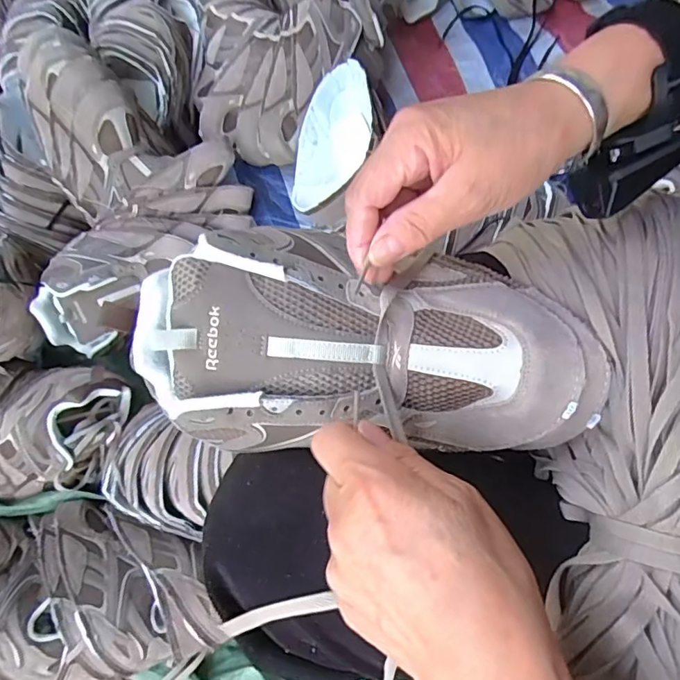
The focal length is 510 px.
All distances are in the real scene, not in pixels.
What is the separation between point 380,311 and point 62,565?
0.592 metres

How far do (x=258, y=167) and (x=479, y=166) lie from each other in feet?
2.431

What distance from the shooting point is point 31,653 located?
613 mm

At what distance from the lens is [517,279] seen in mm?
305

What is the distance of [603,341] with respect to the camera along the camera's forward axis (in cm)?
27.4

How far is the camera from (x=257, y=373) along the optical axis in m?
0.276

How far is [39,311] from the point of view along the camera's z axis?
730 millimetres

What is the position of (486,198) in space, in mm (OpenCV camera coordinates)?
(68, -66, 240)

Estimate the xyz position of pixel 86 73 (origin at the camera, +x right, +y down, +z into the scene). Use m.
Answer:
(-0.337, -0.355, 0.684)

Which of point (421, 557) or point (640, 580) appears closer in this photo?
point (421, 557)

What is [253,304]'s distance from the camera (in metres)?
0.273

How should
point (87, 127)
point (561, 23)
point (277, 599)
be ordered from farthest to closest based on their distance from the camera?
point (561, 23), point (87, 127), point (277, 599)

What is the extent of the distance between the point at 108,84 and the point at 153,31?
7.01 inches

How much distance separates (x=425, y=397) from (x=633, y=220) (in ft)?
0.537

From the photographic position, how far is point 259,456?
12.13 inches

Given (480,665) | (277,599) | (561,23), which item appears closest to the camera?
(480,665)

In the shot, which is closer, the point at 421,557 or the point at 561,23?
the point at 421,557

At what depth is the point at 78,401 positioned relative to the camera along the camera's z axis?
0.652m

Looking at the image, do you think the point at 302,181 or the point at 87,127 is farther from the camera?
the point at 302,181

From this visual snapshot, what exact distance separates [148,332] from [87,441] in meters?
0.424

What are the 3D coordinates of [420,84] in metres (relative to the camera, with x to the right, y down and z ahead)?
(0.152, -0.485, 0.975)

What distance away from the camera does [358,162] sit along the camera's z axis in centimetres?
79.7

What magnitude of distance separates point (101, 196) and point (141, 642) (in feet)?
1.971
